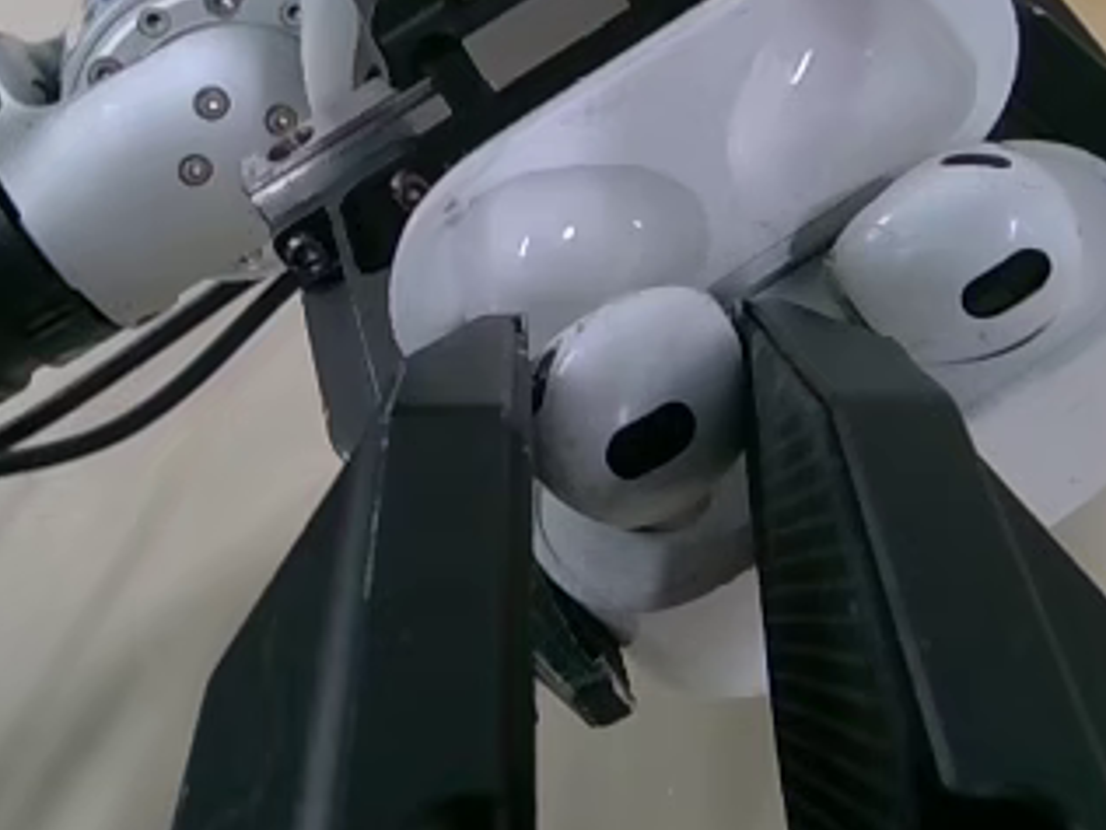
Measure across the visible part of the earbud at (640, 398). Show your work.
True span ≈ 1.8 cm
Edge pixels: (640, 292), (640, 527)
Span in pixels = 527 - 292 = 235 px
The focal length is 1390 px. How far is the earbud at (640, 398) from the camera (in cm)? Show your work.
Distance = focal length * true span / span in pixels = 1390 * 1.8 / 235 = 10.6 cm
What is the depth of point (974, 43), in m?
0.12
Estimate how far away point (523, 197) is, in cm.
11.0
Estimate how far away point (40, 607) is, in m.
0.37
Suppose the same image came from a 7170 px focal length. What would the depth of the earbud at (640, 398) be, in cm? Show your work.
Distance = focal length * true span / span in pixels = 7170 * 1.8 / 235 = 54.9 cm
